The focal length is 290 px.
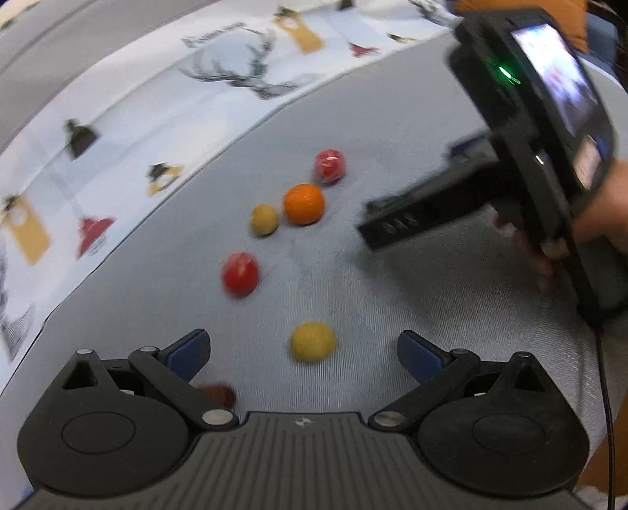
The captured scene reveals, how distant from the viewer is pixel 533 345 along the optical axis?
0.127m

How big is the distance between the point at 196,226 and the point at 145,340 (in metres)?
0.127

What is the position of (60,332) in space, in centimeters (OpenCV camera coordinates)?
(-30.6, 8.9, 25.9)

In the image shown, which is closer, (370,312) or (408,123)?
(370,312)

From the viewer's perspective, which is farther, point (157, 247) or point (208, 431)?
point (157, 247)

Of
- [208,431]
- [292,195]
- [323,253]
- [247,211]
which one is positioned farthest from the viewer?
[247,211]

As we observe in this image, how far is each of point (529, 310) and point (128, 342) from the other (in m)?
0.311

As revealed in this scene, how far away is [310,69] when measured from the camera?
0.463 meters

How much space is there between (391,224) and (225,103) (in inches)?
16.00

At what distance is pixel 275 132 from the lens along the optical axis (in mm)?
357

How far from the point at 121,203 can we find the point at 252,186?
0.223m

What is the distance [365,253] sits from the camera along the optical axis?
20.4cm

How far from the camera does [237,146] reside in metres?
0.364

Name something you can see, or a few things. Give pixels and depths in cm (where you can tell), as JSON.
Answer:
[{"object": "red wrapped fruit", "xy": [331, 166], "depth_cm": 25.5}, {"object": "dark red fruit", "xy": [218, 393]}, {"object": "small yellow fruit", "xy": [264, 220], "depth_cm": 24.5}]

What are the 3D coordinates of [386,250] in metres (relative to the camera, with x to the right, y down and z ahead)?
(0.056, -0.007, 0.200)

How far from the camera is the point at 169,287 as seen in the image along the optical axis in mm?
246

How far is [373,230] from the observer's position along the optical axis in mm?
161

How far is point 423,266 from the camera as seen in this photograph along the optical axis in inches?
7.21
